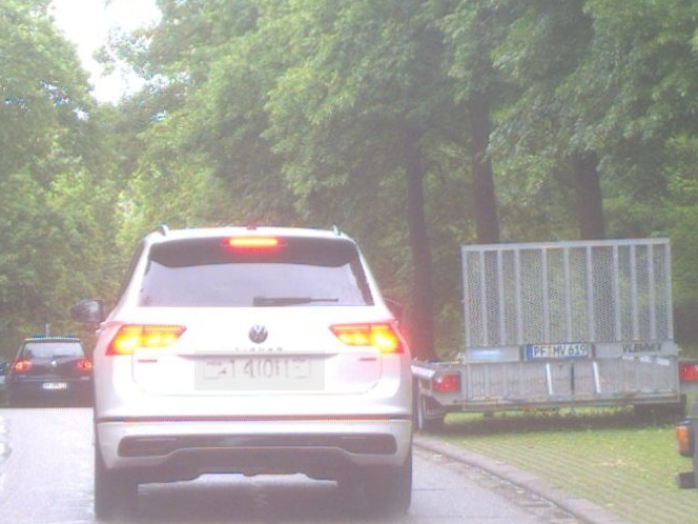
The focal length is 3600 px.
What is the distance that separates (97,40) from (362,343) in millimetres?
56596

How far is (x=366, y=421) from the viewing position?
1935cm

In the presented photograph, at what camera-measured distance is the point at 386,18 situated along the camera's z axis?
50296mm

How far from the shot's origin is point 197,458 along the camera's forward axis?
1932 centimetres

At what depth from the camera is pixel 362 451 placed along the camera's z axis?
1934 cm

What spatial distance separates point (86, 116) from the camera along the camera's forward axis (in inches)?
2898

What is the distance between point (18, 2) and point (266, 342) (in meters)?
55.4

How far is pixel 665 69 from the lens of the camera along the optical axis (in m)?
41.3

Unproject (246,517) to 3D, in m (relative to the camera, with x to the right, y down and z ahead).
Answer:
(-0.57, 1.40, 19.93)

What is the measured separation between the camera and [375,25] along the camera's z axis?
50.4m

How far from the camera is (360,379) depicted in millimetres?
19465

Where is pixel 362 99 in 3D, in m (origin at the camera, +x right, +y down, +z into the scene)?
(0.19, -2.20, 49.13)

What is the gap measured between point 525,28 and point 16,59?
27.2 meters

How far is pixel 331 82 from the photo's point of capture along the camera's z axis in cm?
4954

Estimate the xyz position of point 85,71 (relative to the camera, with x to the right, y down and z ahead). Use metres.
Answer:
(-5.33, -3.83, 73.08)

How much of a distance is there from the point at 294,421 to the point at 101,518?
1.57 m
